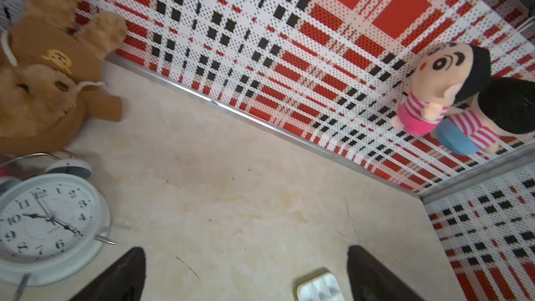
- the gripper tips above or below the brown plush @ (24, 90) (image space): below
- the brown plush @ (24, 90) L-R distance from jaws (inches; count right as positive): -10.5
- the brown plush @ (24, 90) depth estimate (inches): 10.0
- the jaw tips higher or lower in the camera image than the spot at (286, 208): lower
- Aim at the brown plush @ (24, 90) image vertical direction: up
